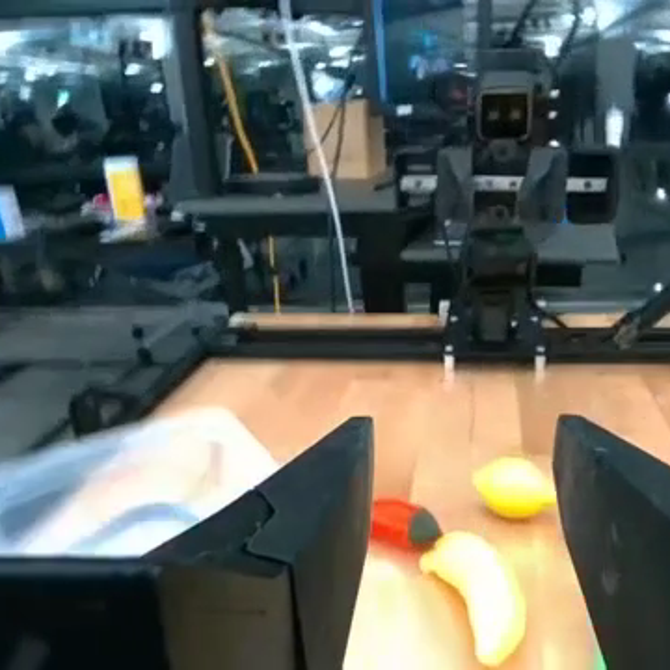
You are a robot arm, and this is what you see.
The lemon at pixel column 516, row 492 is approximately 4.8 centimetres in width.
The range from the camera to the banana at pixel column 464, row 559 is 37.7 centimetres.
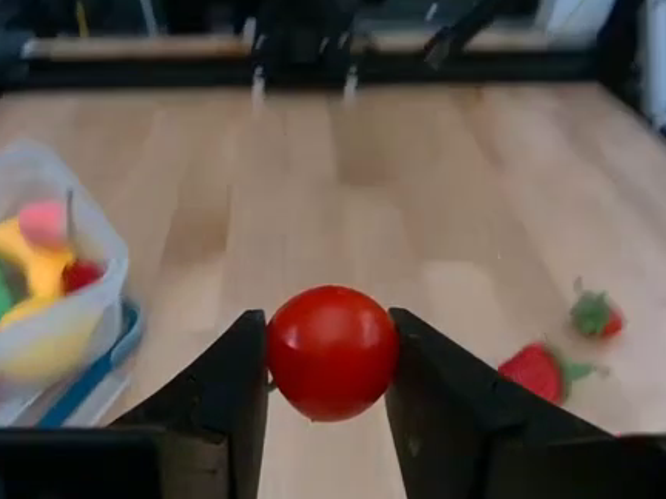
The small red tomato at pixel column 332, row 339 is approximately 2.3 centimetres in width.
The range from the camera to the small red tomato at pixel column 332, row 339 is 8.2 centimetres.
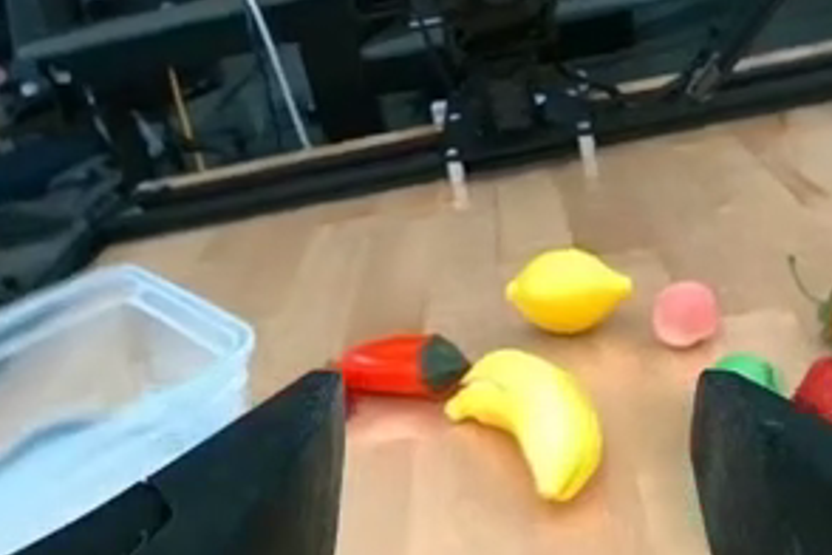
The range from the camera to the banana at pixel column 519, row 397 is 38.5 centimetres.
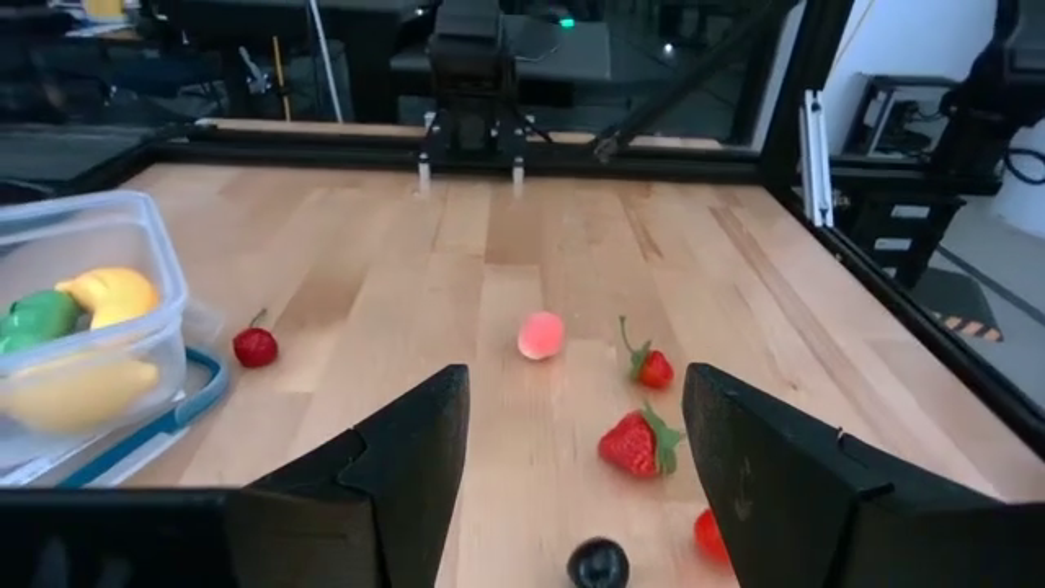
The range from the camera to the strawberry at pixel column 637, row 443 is 26.7 centimetres.
